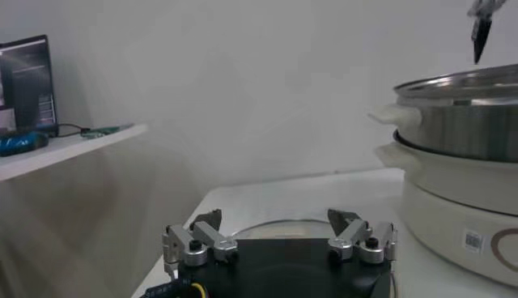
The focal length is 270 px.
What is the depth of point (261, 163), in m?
0.735
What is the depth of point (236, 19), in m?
0.648
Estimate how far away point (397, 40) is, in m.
0.609
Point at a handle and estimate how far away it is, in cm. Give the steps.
Pixel: (398, 115)
Endpoints: (375, 111), (420, 120)
Size in the image = sqrt((420 - 375)^2 + (120 - 111)^2) = 46 px
True size ≈ 5.8 cm
Distance from the camera = focal length * true size / size in the image = 270 * 5.8 / 46 = 34.0 cm
